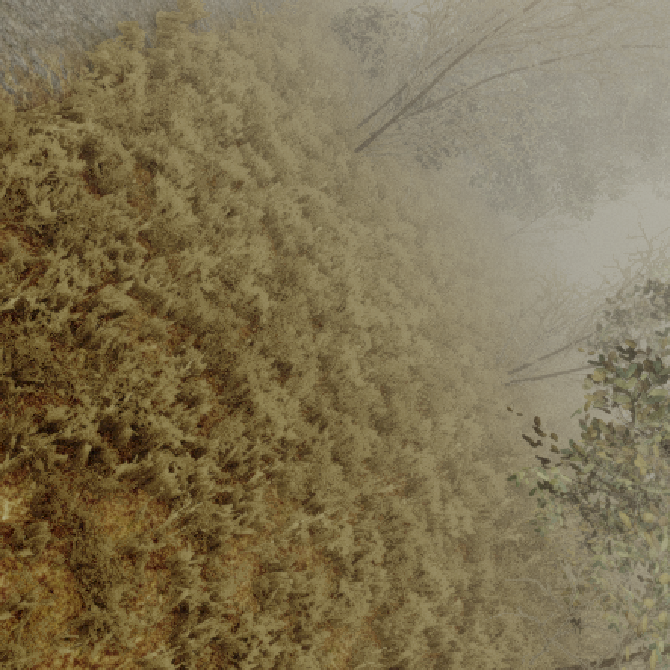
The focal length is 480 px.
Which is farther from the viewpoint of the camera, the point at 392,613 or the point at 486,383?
the point at 486,383

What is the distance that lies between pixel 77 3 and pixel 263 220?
3541 millimetres

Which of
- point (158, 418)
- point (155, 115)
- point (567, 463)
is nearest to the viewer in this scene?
point (158, 418)

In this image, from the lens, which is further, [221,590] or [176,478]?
[176,478]

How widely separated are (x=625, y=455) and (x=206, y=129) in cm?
759

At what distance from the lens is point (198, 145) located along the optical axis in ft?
21.7

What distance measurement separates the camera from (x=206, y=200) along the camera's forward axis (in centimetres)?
646

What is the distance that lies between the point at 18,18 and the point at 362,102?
1257cm

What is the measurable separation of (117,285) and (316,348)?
111 inches

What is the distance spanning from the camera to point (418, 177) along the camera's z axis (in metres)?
15.8

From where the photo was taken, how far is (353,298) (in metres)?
7.98

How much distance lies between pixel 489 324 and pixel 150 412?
463 inches

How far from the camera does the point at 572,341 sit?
1233cm

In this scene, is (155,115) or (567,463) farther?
(567,463)

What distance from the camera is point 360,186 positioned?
11048mm

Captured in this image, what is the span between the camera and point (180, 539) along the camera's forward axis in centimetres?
432

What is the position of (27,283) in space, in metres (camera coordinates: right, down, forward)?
(-2.52, -0.43, 4.09)

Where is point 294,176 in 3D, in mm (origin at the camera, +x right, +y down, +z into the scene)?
(-757, -3028, 9240)

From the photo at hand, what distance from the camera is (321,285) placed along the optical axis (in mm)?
7425

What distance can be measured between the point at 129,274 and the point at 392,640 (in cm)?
492

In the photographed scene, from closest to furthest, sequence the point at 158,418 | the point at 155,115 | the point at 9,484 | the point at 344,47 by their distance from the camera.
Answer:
the point at 9,484, the point at 158,418, the point at 155,115, the point at 344,47

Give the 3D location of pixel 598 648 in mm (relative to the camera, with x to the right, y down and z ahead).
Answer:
(4816, 5706, 8663)

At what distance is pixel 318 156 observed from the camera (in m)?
10.7
